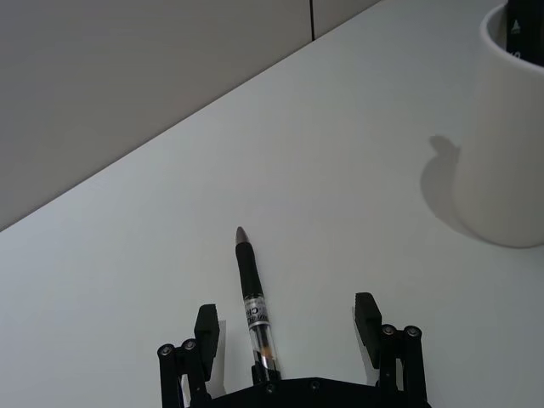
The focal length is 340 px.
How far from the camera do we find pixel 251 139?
0.32 meters

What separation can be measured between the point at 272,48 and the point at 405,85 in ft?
0.51

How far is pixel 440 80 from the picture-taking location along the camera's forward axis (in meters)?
0.33

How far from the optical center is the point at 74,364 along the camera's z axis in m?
0.20

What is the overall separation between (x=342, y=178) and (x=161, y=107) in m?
0.19

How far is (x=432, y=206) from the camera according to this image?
0.24 m

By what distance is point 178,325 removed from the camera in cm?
20.9

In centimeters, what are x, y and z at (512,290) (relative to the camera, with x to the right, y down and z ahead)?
(13.7, 5.2, 19.0)

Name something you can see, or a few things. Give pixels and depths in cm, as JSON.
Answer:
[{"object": "dark pen", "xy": [252, 299], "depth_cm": 19.4}]

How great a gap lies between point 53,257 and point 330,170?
0.23 metres

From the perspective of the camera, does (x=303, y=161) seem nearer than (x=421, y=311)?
No

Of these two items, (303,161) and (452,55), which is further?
(452,55)

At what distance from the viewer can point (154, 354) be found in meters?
0.20

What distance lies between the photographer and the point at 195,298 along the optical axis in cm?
21.9

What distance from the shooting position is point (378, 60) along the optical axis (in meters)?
0.38

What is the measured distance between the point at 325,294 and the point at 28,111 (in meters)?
0.26

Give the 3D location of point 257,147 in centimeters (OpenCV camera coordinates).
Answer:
(-1.4, -4.7, 31.0)

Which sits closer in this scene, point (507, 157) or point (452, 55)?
point (507, 157)
